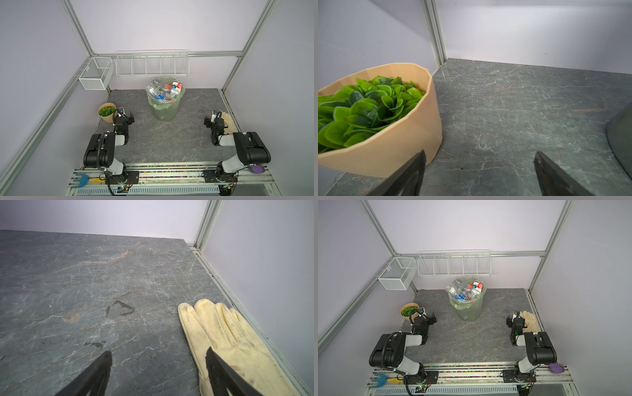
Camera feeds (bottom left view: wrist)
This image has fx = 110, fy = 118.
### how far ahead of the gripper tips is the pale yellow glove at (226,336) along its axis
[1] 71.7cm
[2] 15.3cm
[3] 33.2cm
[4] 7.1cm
4

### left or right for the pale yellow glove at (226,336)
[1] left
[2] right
2

